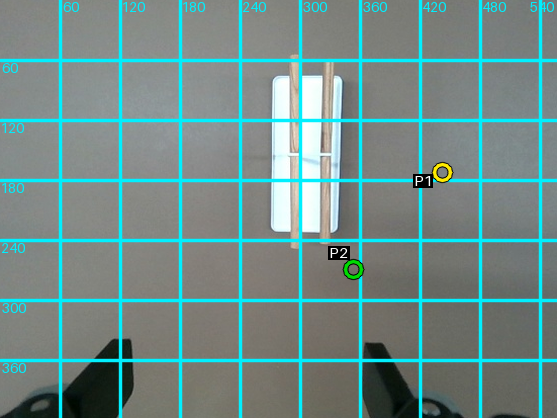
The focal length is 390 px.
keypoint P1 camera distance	61.4 centimeters
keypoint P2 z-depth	63.8 centimeters
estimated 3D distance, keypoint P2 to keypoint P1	20.7 centimeters
